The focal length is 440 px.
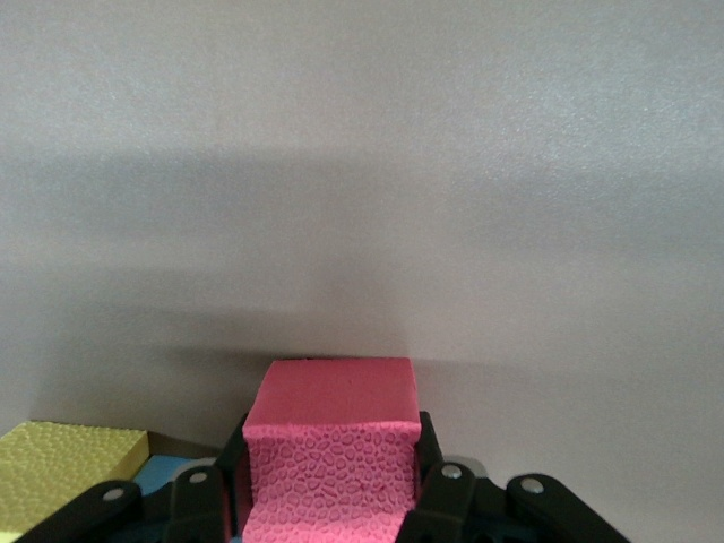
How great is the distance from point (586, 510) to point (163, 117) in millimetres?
184

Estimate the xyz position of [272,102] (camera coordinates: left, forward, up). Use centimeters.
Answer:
(3.5, 16.4, 6.4)

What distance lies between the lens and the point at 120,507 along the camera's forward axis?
10.0 cm

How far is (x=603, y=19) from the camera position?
0.494ft

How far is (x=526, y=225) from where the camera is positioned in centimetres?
16.9

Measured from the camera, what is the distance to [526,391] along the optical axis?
186 mm

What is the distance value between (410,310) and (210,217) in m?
0.09

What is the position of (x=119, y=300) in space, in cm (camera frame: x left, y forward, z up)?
(10.6, 18.7, -1.2)

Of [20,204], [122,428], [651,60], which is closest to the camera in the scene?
[651,60]

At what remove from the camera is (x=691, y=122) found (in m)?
0.16

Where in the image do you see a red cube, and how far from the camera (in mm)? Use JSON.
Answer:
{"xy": [328, 453], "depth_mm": 135}

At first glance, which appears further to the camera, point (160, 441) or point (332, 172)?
point (160, 441)

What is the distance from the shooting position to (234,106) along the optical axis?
0.17 metres

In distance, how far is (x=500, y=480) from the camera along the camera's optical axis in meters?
0.20

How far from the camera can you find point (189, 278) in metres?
0.18

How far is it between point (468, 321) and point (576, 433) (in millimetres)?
71

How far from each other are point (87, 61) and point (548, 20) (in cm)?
17.0

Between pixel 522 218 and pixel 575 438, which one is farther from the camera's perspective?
pixel 575 438
